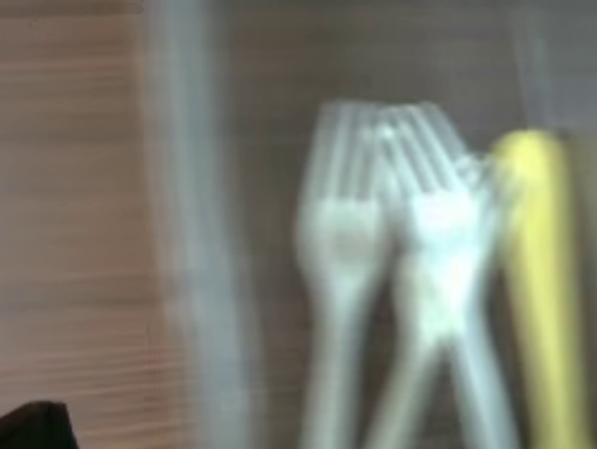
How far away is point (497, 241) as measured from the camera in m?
0.266

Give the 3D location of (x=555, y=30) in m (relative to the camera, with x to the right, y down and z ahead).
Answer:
(0.094, -0.072, 0.273)

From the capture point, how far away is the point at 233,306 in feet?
0.855

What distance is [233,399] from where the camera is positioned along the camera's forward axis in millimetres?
258

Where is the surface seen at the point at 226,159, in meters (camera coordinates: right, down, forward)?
(-0.022, -0.022, 0.264)

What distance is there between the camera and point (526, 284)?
265 mm

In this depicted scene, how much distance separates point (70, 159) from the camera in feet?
0.858

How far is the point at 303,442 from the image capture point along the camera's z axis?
0.258 meters

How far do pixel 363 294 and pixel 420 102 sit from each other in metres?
0.069

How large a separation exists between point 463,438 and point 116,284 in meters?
0.123

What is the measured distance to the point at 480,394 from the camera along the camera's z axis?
262 mm

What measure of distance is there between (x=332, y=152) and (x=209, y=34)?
0.056m

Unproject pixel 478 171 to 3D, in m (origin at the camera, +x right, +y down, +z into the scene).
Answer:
(0.063, -0.018, 0.268)

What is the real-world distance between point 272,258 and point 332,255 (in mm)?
19

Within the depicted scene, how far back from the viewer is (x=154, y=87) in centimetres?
26.4

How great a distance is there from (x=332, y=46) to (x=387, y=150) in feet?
0.133

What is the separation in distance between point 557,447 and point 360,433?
0.068 metres

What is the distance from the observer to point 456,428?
26.1cm
